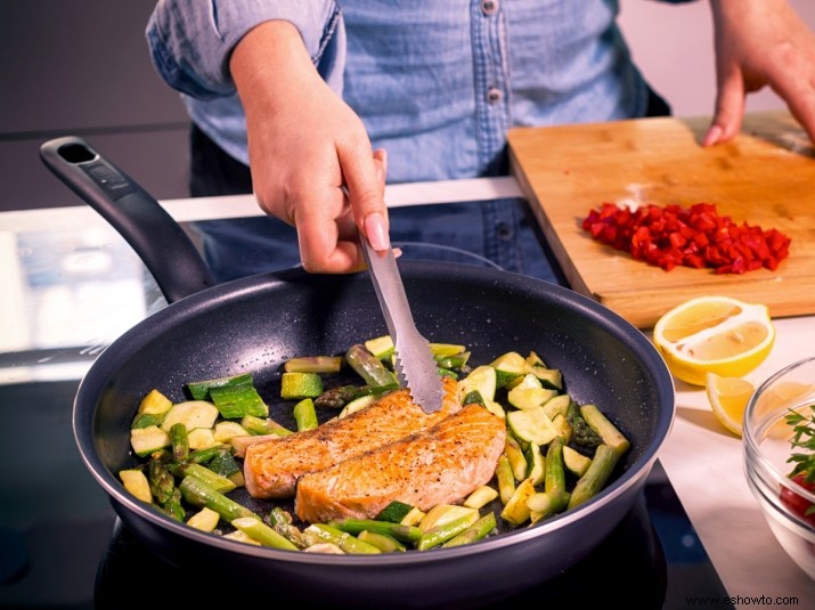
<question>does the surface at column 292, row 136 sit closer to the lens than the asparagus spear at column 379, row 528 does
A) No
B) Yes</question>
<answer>A</answer>
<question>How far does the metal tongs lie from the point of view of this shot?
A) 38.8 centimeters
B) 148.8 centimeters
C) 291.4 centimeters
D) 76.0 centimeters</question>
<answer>D</answer>
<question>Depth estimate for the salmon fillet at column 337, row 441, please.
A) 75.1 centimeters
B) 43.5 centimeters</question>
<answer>A</answer>
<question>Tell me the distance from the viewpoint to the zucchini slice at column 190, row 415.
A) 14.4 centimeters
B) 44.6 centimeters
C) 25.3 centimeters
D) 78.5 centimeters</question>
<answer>D</answer>
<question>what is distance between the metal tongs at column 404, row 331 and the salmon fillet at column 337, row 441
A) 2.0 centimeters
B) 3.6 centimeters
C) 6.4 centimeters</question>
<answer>C</answer>
